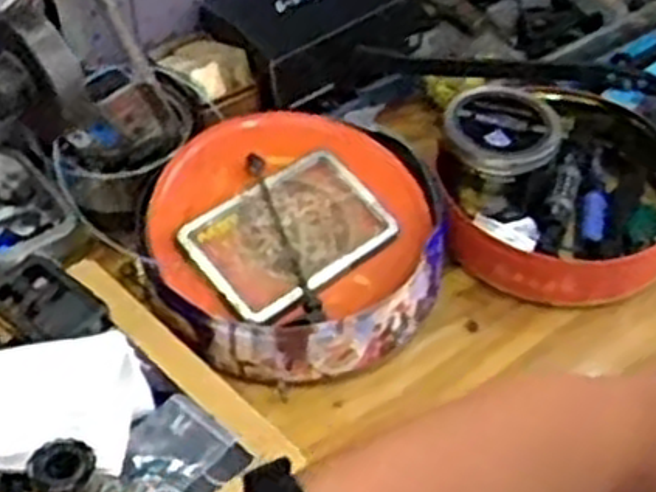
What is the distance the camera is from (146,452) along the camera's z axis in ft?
2.825

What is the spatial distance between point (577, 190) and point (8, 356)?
2.098ft

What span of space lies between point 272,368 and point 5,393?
9.37 inches

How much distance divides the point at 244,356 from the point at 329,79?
0.368 m

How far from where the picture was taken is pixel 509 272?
3.523ft

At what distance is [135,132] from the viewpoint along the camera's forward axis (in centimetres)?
110.3

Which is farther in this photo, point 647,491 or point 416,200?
point 416,200

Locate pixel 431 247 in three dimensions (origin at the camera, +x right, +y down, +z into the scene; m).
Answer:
(0.106, 0.002, 1.070)

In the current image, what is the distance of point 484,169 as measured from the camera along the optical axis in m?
1.140

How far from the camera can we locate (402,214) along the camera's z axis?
42.65 inches

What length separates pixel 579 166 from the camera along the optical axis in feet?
3.991

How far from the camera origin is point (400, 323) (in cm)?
102.3

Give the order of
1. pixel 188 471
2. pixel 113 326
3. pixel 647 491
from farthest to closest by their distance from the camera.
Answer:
pixel 113 326 → pixel 188 471 → pixel 647 491

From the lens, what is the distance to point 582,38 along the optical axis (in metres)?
1.401

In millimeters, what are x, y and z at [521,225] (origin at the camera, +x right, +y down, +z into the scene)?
(214, -22, 1150)

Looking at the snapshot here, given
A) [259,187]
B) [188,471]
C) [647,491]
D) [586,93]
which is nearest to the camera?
[647,491]

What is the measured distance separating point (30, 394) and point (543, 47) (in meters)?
0.837

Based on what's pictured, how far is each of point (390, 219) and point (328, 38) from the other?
0.822 ft

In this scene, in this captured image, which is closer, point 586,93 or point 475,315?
point 475,315

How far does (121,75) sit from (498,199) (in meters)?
0.424

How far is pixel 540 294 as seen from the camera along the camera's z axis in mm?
1074

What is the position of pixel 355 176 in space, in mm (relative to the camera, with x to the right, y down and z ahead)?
(29, -72, 1083)

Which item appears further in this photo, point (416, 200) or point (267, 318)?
point (416, 200)
